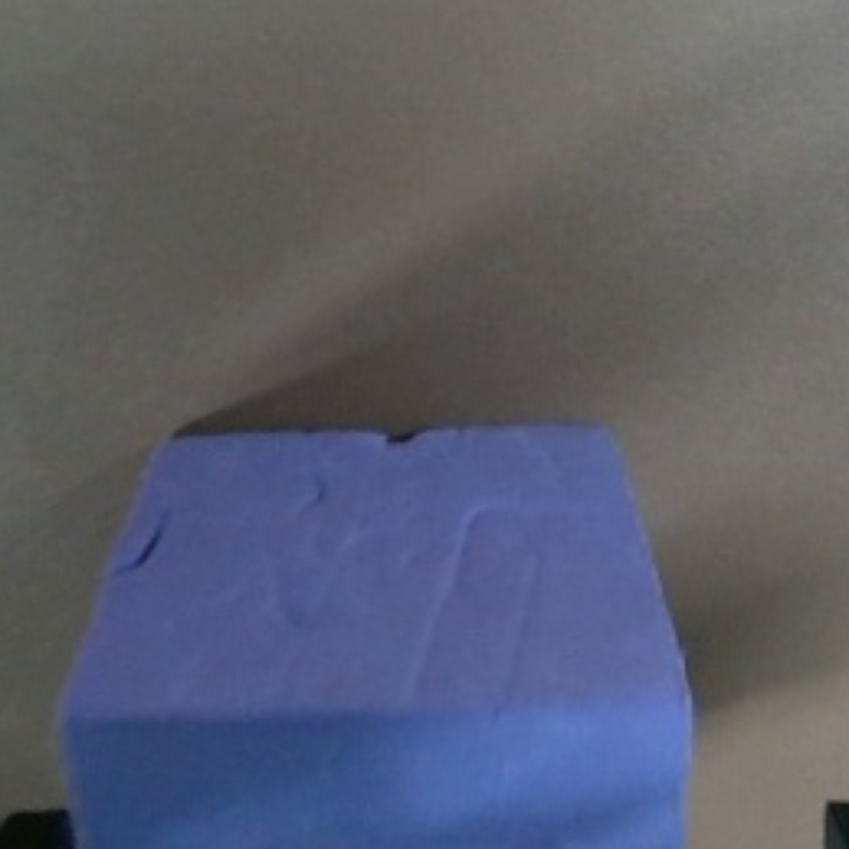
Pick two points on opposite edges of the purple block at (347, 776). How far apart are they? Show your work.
Real size ≈ 5.8 cm
Edge pixels: (73, 791), (685, 758)
Size in pixels = √((685 - 73)² + (791 - 758)²) = 613 px
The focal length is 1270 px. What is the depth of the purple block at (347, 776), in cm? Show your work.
Distance = focal length · real size / size in pixels = 1270 · 5.8 / 613 = 12.0 cm
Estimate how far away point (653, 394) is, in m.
0.17
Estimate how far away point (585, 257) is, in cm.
16.4
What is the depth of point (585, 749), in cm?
12.1
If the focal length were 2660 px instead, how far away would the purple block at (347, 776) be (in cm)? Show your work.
Distance = focal length · real size / size in pixels = 2660 · 5.8 / 613 = 25.2 cm
